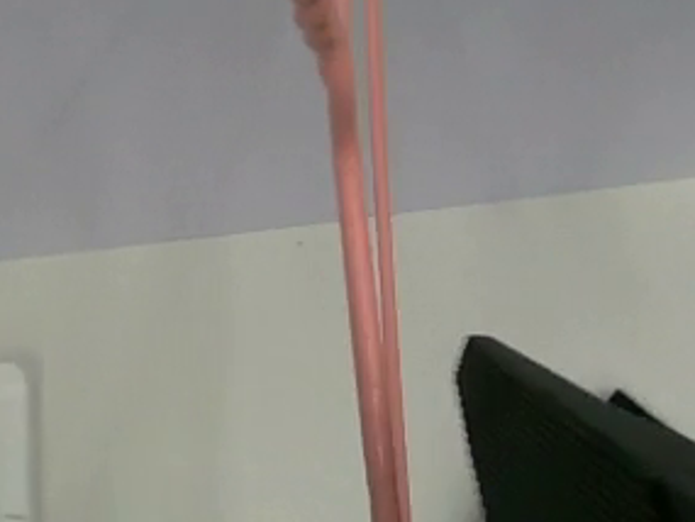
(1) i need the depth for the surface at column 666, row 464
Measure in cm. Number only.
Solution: 9.9
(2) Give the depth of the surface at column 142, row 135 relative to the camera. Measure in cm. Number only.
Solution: 51.9
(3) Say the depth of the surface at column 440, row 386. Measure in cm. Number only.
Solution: 56.5
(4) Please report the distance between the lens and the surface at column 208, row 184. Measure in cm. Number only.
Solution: 56.9
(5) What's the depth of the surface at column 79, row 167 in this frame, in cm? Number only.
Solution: 53.6
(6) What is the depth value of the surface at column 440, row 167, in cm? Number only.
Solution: 59.0
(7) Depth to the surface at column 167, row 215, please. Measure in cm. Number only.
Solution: 59.1
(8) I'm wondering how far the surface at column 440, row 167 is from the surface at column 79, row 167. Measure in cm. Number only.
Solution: 21.7
